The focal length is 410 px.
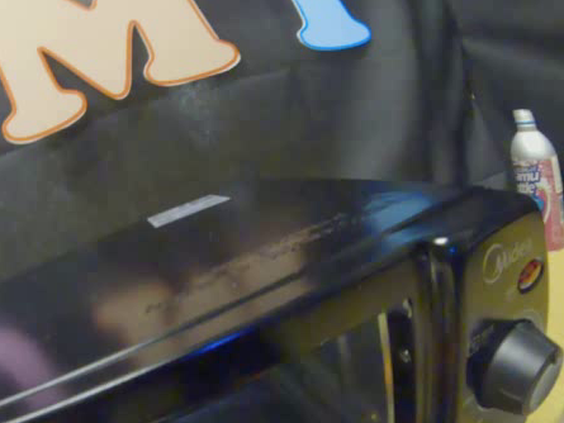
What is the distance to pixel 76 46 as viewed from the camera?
1.564ft

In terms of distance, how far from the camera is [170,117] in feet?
1.804

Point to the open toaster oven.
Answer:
(236, 343)

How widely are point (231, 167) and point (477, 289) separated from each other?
516 millimetres

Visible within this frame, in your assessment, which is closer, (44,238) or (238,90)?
(44,238)

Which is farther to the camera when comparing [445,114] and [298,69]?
[445,114]

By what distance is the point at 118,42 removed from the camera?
1.656 ft

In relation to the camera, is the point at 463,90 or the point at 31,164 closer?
the point at 31,164

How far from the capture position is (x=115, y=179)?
520mm

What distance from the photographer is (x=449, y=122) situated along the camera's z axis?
82.3 centimetres

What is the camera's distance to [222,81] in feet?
1.915

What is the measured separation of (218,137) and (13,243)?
0.329m

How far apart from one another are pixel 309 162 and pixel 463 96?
484 mm

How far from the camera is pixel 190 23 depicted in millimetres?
554

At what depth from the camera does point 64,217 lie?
1.600 ft

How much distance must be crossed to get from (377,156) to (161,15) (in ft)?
1.413

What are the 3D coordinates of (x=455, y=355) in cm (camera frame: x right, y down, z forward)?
(5.4, 4.4, 10.9)

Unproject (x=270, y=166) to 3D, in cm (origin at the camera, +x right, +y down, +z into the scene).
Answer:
(-1.5, -7.8, 62.9)
